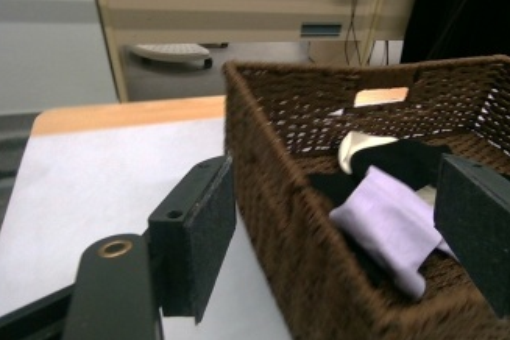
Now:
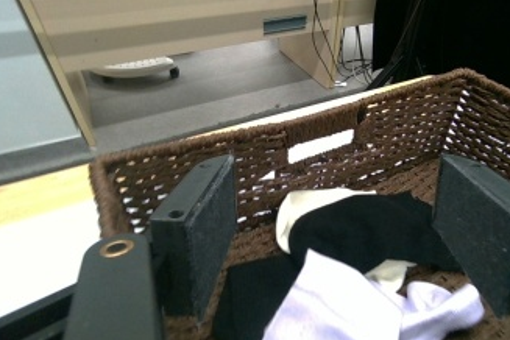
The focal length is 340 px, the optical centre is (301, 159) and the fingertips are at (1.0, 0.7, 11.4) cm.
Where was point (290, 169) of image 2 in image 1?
[354, 111]
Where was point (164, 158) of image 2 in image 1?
[270, 74]
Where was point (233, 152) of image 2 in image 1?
[318, 82]
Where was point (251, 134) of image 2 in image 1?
[335, 71]
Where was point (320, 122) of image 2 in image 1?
[385, 74]
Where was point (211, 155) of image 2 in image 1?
[302, 81]
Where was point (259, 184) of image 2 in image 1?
[329, 117]
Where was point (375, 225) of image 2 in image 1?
[422, 159]
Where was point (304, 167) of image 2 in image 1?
[365, 112]
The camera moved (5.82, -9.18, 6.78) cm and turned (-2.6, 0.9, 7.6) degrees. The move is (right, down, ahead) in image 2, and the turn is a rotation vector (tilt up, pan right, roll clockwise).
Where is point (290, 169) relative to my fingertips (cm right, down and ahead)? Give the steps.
In image 1: (354, 111)
Lens distortion: small
Corrected for the turn = (354, 111) rotated by (2.6, -0.9, -7.6) degrees = (341, 89)
Shift in y = 89 - 169 = -80 px
Pixels from centre = 89 - 159 = -70 px
Depth = (focal length × move down - pixels from centre × move ahead) / shift = (340 × (-9.18) - (-70) × 6.78) / (-80) = (-3121.2 - (-474.6)) / (-80) = -2646.6 / (-80) = 33.1 cm
Right of the camera = (x - centre x) × depth / focal length = (290 - 301) × 33.1 / 340 = -1.1 cm
Down from the camera = (y - centre y) × depth / focal length = (169 - 159) × 33.1 / 340 = 1.0 cm
Offset = (right, down, depth) - fingertips = (-1.1, 1.0, 33.1) - (1.0, 0.7, 11.4) = (-2.1, 0.3, 21.7) cm
Would the fingertips close on that exact spot? no
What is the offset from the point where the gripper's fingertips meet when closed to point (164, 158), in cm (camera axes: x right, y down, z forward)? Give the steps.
In image 1: (270, 74)
Lens distortion: small
Corrected for the turn = (270, 74) rotated by (2.6, -0.9, -7.6) degrees = (252, 63)
Shift in y = 63 - 158 = -95 px
Pixels from centre = 63 - 159 = -96 px
Depth = (focal length × move down - pixels from centre × move ahead) / shift = (340 × (-9.18) - (-96) × 6.78) / (-95) = (-3121.2 - (-650.88)) / (-95) = -2470.32 / (-95) = 26.0 cm
Right of the camera = (x - centre x) × depth / focal length = (164 - 301) × 26.0 / 340 = -10.5 cm
Down from the camera = (y - centre y) × depth / focal length = (158 - 159) × 26.0 / 340 = -0.1 cm
Offset = (right, down, depth) - fingertips = (-10.5, -0.1, 26.0) - (1.0, 0.7, 11.4) = (-11.5, -0.8, 14.6) cm
Would the fingertips close on that exact spot? no
